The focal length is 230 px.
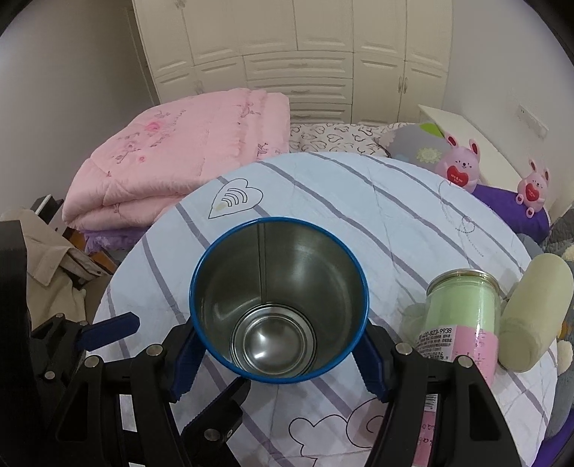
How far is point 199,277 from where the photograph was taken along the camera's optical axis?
0.094m

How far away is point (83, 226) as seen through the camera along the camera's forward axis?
2.340 feet

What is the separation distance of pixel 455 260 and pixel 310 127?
1.307 m

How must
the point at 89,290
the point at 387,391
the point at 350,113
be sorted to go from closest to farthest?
1. the point at 387,391
2. the point at 89,290
3. the point at 350,113

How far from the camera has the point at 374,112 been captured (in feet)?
5.202

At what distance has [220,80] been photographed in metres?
1.473

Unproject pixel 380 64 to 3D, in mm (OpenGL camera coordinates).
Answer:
(692, 1247, -1267)

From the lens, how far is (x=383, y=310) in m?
0.174

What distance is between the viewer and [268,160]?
1.040 feet

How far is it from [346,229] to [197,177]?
0.542 metres

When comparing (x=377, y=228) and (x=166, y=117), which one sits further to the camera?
(x=166, y=117)

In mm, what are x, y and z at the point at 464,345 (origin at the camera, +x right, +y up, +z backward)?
(104, -63, -93)

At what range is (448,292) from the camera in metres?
0.129

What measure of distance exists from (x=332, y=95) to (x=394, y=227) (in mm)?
1691

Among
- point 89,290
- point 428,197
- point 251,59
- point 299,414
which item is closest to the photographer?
point 299,414

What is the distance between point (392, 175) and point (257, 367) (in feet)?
0.904

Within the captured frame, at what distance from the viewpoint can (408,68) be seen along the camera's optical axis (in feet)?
4.063

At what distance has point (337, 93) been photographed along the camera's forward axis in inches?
59.51

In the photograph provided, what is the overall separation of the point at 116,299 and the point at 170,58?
196.8 centimetres

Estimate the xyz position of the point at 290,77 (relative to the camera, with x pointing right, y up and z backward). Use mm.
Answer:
(35, 1166, -1446)

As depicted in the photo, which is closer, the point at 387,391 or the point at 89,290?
the point at 387,391

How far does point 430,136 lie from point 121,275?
1.248 m

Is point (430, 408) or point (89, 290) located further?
point (89, 290)
